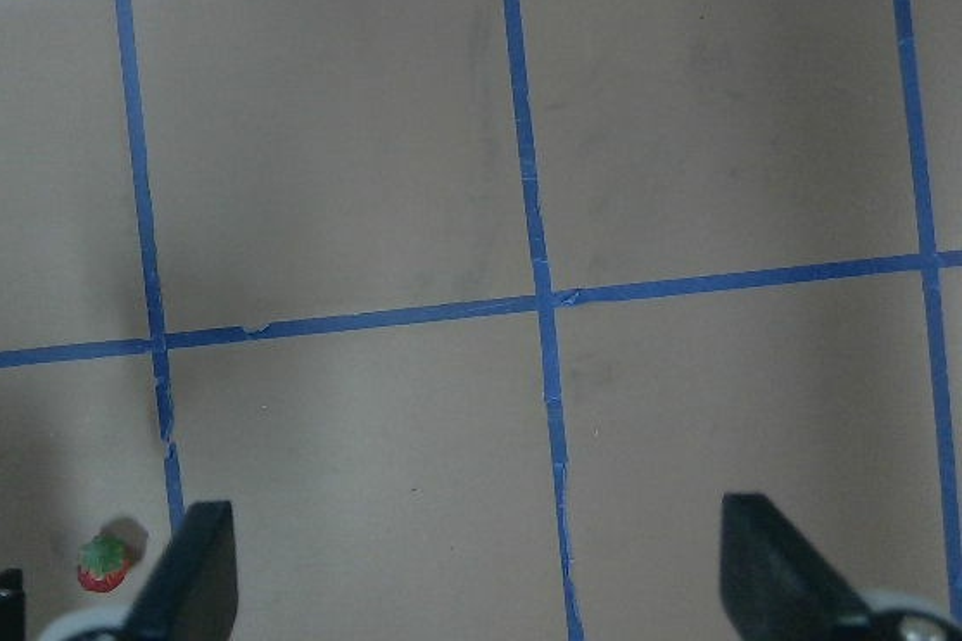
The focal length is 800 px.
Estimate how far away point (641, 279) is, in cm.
49.4
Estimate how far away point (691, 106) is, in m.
0.49
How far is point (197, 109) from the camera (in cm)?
50.2
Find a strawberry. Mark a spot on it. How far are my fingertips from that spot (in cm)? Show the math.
Where the fingertips would meet: pixel (472, 517), depth ~ 16.0 cm
Strawberry: pixel (104, 558), depth ~ 48.1 cm
Forward = object depth - fingertip depth = 48.1 - 16.0 = 32.1 cm
Right of the fingertips ~ -19.7 cm
Down from the fingertips ~ 14.1 cm
Distance = sqrt(forward**2 + right**2 + down**2) = sqrt(32.1**2 + (-19.7)**2 + 14.1**2) = 40.2 cm
